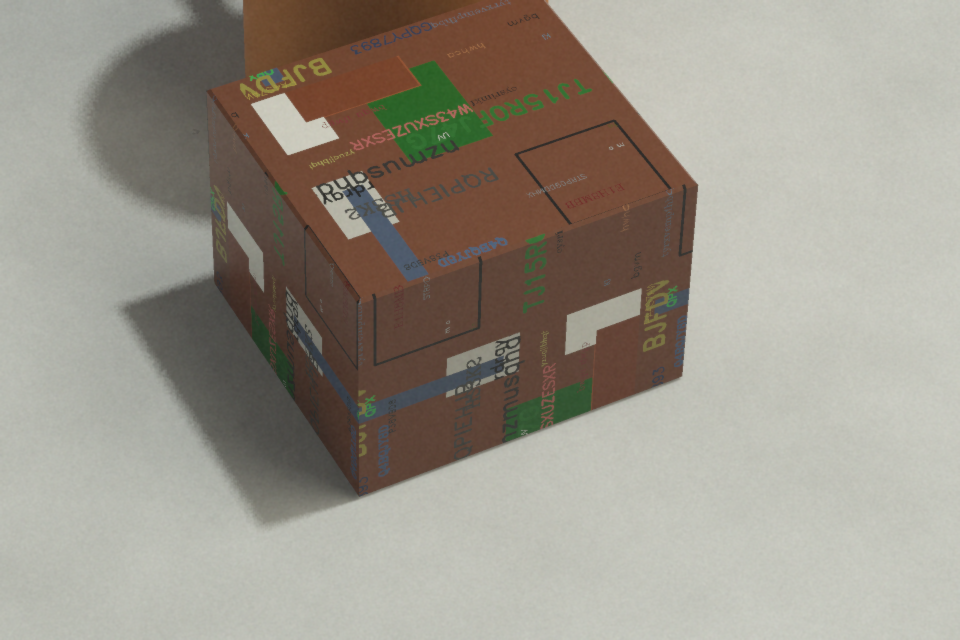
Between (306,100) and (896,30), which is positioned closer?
(306,100)

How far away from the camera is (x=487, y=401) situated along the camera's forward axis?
32.00 inches

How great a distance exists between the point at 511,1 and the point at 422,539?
12.6cm

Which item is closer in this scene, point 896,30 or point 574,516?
point 574,516

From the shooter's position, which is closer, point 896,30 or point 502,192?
point 502,192

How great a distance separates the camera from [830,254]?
0.87 m

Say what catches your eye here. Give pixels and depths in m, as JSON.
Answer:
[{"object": "box", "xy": [449, 236], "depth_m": 0.785}]

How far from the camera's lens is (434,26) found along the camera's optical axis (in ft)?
2.73

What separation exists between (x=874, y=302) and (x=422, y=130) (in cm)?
12.2

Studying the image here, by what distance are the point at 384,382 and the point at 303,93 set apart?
7.0cm

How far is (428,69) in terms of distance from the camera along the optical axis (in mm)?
823

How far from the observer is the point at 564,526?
809 millimetres

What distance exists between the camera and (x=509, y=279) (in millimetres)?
789

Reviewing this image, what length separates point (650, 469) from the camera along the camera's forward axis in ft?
2.70

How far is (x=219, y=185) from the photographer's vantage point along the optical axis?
0.83m

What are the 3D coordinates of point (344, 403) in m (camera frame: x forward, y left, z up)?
(0.801, 0.029, -0.018)

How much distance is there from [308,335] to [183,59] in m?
0.13

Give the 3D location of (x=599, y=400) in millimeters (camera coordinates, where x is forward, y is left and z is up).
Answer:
(832, -27, -18)
